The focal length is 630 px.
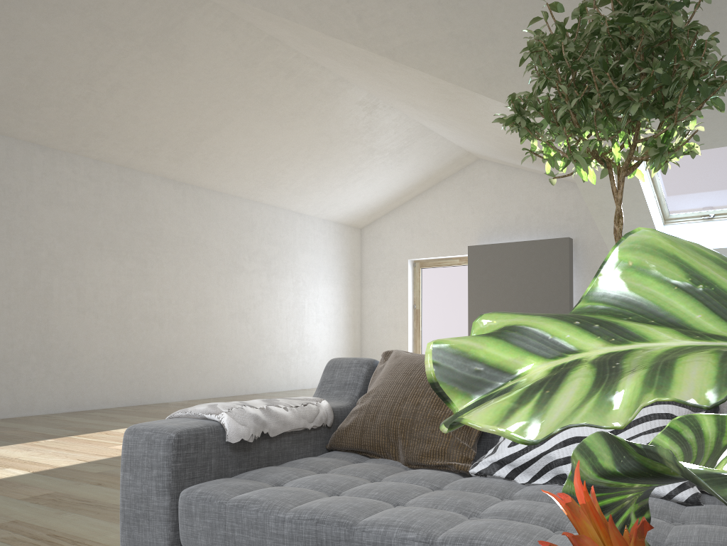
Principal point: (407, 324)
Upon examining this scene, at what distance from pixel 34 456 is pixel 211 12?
3956 mm

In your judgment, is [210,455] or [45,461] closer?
[210,455]

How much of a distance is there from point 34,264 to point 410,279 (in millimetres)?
5900

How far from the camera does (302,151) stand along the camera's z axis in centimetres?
822

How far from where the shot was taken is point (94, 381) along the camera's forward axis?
6.95 m

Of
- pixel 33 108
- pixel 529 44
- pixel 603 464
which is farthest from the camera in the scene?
pixel 33 108

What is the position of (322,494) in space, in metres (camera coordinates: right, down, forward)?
(-0.19, 0.38, 1.44)

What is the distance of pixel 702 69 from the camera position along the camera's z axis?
6.35ft

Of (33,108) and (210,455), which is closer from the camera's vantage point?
(210,455)

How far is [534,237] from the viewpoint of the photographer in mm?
9642

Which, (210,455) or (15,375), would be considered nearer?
(210,455)

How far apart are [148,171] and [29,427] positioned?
3.41 metres

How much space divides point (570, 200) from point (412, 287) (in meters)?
3.05

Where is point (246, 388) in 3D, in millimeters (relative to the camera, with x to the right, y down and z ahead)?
(-2271, 889, 8882)

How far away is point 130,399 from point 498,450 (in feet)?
22.1

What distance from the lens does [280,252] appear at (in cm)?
952

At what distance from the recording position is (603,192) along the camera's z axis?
6.62 m

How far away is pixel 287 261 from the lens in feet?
31.7

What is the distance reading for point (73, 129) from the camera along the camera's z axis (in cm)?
643

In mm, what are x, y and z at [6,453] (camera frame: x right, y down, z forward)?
(-2693, 859, 4238)

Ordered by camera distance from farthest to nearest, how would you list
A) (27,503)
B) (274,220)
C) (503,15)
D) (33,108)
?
1. (274,220)
2. (33,108)
3. (503,15)
4. (27,503)

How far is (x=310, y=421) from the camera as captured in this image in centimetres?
189

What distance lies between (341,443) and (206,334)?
684 cm
